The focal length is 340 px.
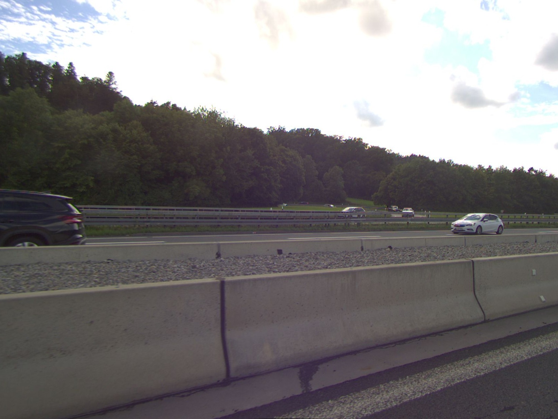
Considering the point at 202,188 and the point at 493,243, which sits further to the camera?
the point at 202,188

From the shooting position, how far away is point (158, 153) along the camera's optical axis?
4757cm

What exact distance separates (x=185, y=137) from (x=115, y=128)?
849 centimetres

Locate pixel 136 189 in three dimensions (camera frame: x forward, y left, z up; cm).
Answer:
(4379, 1779, 246)

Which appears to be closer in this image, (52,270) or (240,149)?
(52,270)

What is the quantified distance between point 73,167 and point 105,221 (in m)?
39.3

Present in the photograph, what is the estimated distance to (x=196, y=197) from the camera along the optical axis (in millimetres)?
50170

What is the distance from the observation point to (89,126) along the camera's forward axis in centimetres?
4186

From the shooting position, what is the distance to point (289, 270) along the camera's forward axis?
164 inches

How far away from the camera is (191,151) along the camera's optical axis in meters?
47.4

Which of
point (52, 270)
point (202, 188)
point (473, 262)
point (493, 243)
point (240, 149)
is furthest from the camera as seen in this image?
point (240, 149)

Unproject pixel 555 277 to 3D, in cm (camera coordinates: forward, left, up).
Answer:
(627, -521, -124)

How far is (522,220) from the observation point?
3651cm

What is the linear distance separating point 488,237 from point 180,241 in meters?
8.27

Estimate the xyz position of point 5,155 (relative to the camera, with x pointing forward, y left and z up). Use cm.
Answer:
(3963, 3055, 575)

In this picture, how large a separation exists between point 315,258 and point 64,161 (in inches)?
1713

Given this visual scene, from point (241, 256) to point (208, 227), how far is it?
14.4m

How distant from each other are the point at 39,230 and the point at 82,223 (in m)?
0.79

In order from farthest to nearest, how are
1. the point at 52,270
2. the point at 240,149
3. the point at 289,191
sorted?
the point at 289,191
the point at 240,149
the point at 52,270

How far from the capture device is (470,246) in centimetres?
782

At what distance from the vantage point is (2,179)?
135ft

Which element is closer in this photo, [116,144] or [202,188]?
[116,144]

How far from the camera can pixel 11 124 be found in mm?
42031
